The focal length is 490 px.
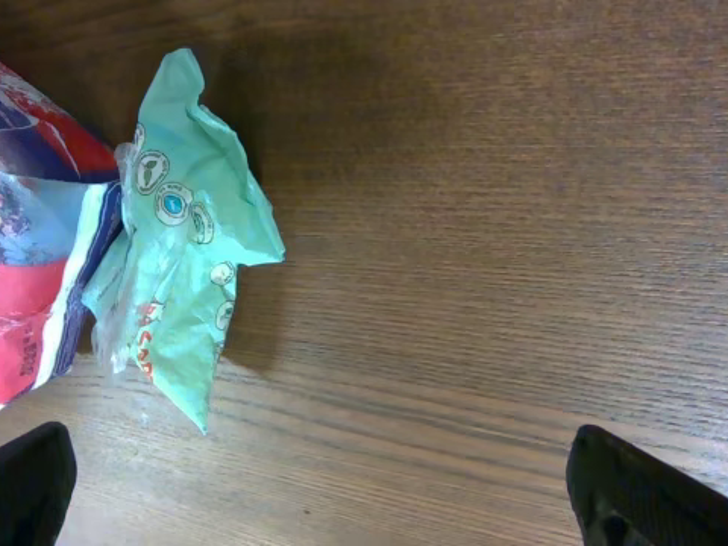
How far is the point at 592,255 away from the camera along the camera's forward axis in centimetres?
15.6

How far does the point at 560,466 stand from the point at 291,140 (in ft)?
0.49

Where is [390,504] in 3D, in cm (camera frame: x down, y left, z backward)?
(9.7, -1.1, -20.7)

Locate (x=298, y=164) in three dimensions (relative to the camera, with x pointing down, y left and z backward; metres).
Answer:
(-0.039, 0.024, -0.176)

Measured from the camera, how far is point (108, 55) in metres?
0.19

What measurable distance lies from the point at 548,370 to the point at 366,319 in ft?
0.21

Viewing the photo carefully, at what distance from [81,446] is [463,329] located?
8.98 inches

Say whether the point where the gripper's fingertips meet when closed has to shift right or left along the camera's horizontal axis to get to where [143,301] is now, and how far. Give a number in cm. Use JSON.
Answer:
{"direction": "left", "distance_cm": 6.1}

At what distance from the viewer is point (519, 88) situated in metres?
0.15

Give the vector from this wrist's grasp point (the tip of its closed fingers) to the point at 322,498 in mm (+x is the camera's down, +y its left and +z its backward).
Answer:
(66, 9, -124)

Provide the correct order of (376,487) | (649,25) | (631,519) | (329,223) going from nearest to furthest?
(631,519) < (649,25) < (329,223) < (376,487)

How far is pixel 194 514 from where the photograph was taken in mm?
249

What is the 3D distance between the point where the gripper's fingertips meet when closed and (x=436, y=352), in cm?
9.4

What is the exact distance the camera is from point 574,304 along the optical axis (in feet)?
0.53

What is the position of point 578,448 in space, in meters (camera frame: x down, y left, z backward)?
(0.033, -0.040, -0.096)

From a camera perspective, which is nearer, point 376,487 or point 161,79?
point 161,79

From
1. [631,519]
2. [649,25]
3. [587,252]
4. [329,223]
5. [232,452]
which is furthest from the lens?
[232,452]

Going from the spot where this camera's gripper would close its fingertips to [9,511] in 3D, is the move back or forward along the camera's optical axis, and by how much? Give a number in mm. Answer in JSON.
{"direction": "back", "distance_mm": 23}

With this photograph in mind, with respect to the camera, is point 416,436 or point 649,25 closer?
point 649,25

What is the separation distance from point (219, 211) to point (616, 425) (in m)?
0.14

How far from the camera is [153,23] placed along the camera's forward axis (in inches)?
6.98

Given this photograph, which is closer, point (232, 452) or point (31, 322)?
point (31, 322)

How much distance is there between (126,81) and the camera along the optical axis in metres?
0.19

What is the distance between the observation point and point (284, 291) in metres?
0.19

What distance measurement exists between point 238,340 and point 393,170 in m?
0.10

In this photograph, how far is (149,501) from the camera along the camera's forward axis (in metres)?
0.26

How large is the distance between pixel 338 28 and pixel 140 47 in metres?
0.08
